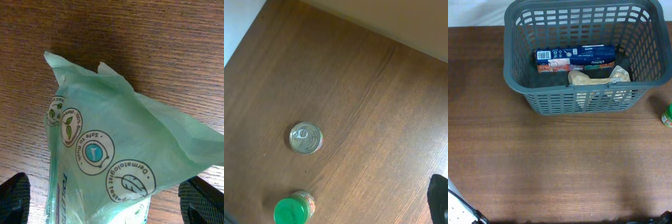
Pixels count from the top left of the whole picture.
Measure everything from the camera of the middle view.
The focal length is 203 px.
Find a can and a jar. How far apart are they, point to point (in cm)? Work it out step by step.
Can: pixel (305, 137), depth ≈ 47.5 cm
Jar: pixel (293, 210), depth ≈ 39.9 cm
Gap in the image plane ≈ 13.7 cm
Depth gap = 47.5 - 39.9 = 7.6 cm
Straight-line distance = √(gap in the image plane² + depth gap²) = √(13.7² + 7.6²) = 15.7 cm
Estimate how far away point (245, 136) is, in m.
0.546
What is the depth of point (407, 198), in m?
0.434
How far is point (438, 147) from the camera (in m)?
0.438
